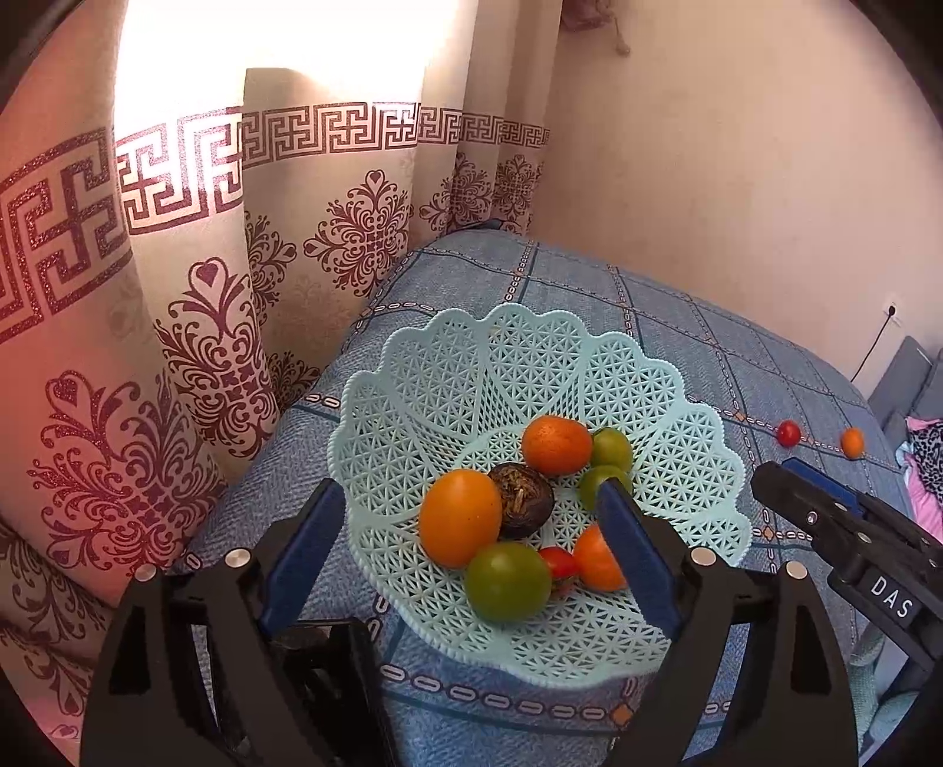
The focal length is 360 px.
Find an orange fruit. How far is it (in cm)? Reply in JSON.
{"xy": [460, 512], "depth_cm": 14.1}
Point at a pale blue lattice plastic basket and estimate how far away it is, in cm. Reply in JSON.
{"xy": [453, 392], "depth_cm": 22.2}
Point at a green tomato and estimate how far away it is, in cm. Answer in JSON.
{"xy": [508, 582], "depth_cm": 11.9}
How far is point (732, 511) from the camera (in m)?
0.14
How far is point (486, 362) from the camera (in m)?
0.23
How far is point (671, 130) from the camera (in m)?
0.73
